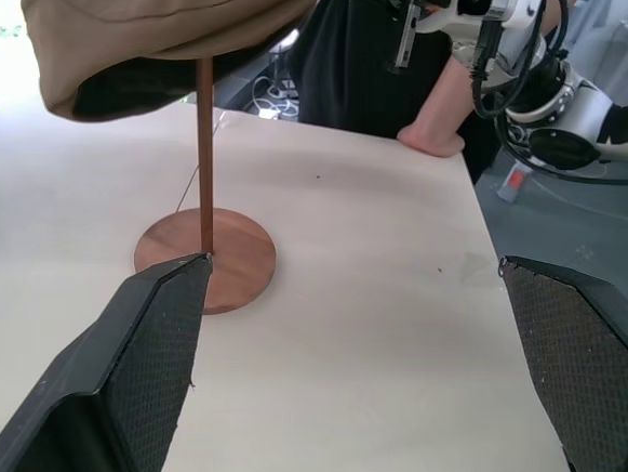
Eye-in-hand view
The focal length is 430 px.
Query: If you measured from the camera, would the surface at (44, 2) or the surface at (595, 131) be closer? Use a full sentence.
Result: Comparing the surface at (44, 2) with the surface at (595, 131), the nearer to the camera is the surface at (44, 2).
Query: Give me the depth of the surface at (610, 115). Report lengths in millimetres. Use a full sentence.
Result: From the viewpoint of this photo, the surface at (610, 115) is 395 millimetres away.
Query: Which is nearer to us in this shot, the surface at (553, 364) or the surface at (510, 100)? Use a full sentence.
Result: Out of the surface at (553, 364) and the surface at (510, 100), closest to the camera is the surface at (553, 364).
